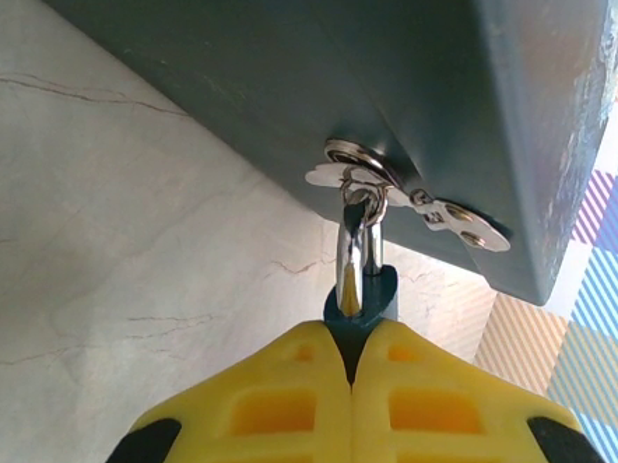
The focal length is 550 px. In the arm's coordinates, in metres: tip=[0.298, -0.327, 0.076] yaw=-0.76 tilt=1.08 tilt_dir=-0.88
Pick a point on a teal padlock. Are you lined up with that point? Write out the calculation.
Teal padlock: pixel (365, 302)
Going straight down, the gripper lands at: (120, 252)
Gap right in the image ≈ 0.004 m
Gap up in the image ≈ 0.008 m, ignoring height (the point only appears below the landing spot because of the viewpoint)
Image right, in the arm's axes = (cos(yaw), sin(yaw)) = (cos(-0.76), sin(-0.76)) = (0.725, -0.689)
Image up, in the arm's axes = (-sin(yaw), cos(yaw)) = (0.689, 0.725)
Move = gap right * image right + gap up * image up = 0.004 * (0.725, -0.689) + 0.008 * (0.689, 0.725) = (0.008, 0.003) m
Goal = tip + move = (0.298, -0.327) + (0.008, 0.003) = (0.306, -0.324) m
Distance to move = sqrt(0.008^2 + 0.003^2) = 0.009 m
Lined up (within 0.02 m)? 0.009 < 0.02, so yes
